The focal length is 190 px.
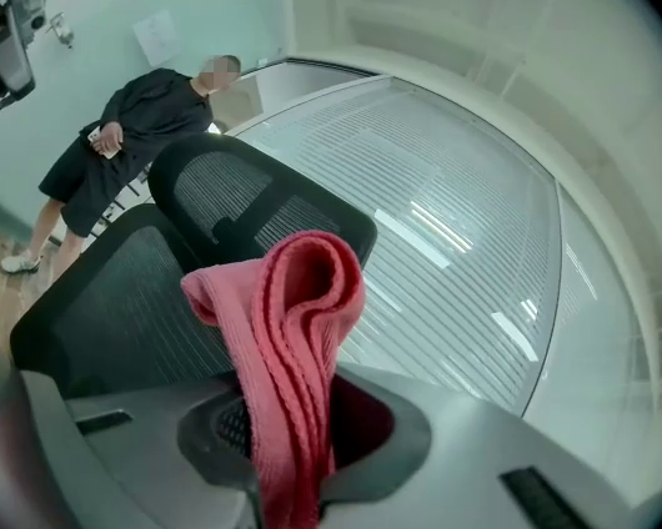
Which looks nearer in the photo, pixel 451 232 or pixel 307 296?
pixel 307 296

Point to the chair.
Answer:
(123, 318)

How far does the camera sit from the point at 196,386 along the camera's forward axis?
5.5 cm

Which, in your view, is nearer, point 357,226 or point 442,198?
point 357,226

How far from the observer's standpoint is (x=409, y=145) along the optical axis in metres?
0.584

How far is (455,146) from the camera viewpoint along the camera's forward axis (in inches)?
24.50

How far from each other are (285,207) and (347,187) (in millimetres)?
304

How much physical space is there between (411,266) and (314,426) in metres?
0.373

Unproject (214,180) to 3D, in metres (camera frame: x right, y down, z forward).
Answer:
(-0.161, -0.120, 0.222)

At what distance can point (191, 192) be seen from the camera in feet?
0.715

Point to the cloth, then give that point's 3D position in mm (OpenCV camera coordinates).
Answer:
(291, 328), at (-17, 28, 76)

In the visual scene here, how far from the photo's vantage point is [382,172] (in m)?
0.508

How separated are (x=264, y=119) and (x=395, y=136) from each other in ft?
1.551

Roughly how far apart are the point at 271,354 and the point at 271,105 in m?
2.238

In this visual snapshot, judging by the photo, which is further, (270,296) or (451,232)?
(451,232)

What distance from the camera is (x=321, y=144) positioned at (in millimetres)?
549

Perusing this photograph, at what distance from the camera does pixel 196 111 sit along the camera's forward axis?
0.656 meters

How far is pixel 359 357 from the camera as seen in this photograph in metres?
0.312

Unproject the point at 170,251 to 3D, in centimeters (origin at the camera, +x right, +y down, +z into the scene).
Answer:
(-27.3, -2.5, 25.7)
